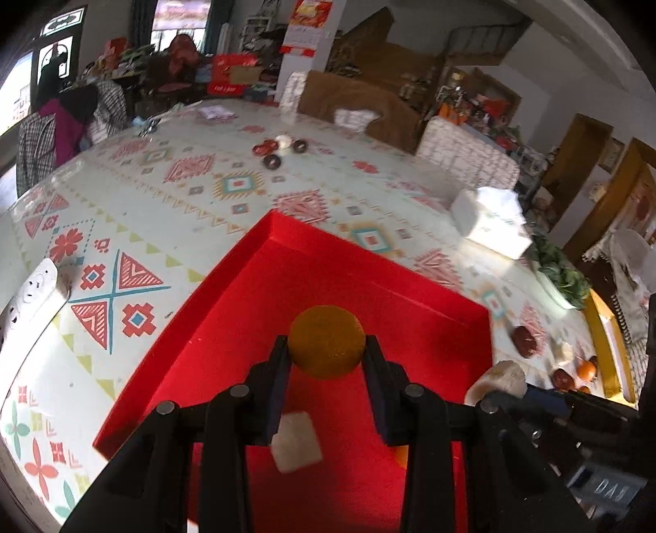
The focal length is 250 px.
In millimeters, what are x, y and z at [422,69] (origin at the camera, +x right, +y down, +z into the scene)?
(1430, -3092, 2600)

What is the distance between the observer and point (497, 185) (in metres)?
0.747

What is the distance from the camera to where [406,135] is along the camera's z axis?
29.34 inches

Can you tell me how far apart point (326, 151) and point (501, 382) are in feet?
1.507

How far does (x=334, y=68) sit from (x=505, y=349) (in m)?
3.739

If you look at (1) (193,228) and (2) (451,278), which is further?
(2) (451,278)

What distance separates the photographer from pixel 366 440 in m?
0.145

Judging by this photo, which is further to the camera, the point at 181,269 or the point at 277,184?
the point at 277,184

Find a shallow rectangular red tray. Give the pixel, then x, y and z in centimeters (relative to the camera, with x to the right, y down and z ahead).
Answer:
[369, 263], at (3.9, -1.2, 22.6)

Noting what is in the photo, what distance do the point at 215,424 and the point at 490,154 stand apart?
101.4 centimetres

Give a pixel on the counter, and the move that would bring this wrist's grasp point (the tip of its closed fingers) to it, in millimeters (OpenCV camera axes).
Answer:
(172, 213), offset (-173, -105, 108)

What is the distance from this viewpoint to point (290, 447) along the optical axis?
11.2 centimetres

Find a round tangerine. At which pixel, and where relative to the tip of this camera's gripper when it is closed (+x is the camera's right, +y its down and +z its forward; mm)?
[326, 347], offset (0, -5, -26)

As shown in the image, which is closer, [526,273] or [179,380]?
[179,380]

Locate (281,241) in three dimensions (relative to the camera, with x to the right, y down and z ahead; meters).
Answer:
(-0.044, -0.034, 0.242)

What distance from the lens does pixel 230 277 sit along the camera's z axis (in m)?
0.194

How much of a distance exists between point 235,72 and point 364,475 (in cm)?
284.9

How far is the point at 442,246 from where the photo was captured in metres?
0.328

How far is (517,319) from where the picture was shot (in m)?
0.276

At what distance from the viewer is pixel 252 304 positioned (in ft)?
0.632
